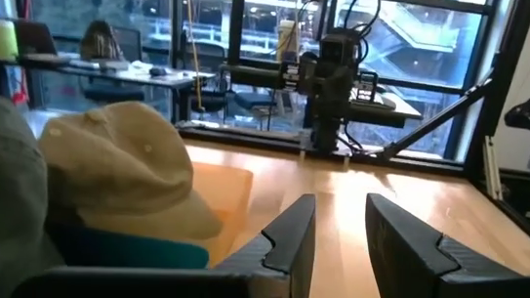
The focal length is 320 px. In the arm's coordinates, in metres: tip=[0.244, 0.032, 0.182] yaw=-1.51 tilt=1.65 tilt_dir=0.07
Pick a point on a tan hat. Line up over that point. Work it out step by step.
Tan hat: pixel (126, 167)
Going straight down, the gripper lands: below the picture
Gap right in the picture ≈ -0.170 m
Gap up in the picture ≈ 0.181 m
Picture right, in the arm's axes = (cos(yaw), sin(yaw)) = (cos(-1.51), sin(-1.51)) = (0.061, -0.998)
Picture up, in the arm's axes = (-sin(yaw), cos(yaw)) = (0.998, 0.061)
Move = gap right × picture right + gap up × picture up = -0.170 × (0.061, -0.998) + 0.181 × (0.998, 0.061) = (0.170, 0.181) m
Target = tip + move = (0.244, 0.032) + (0.170, 0.181) = (0.414, 0.213) m
Length of the move = √(0.170² + 0.181²) = 0.248 m
Lined up already (within 0.02 m)? 0.248 ≥ 0.02, so no
